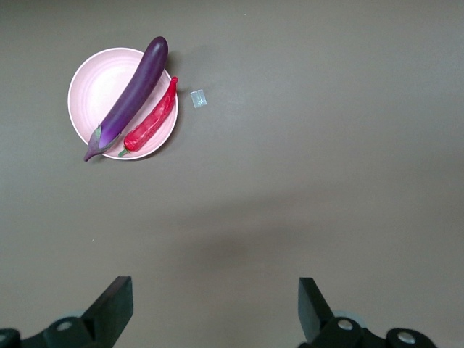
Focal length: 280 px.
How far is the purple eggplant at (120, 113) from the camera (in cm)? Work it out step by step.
Physical size ~ 23.0 cm
Endpoints: (94, 155), (166, 43)
Apparent size = sqrt((166 - 94)**2 + (155 - 43)**2) = 133 px
Depth = focal length * physical size / apparent size = 280 * 23.0 / 133 = 48.4 cm
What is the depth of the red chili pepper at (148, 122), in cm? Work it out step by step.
Physical size ~ 15.1 cm
Endpoints: (124, 154), (175, 90)
Apparent size = sqrt((175 - 124)**2 + (154 - 90)**2) = 82 px
Depth = focal length * physical size / apparent size = 280 * 15.1 / 82 = 51.6 cm
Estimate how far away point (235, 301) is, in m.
0.57
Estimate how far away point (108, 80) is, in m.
0.52
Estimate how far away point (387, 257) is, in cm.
56.4
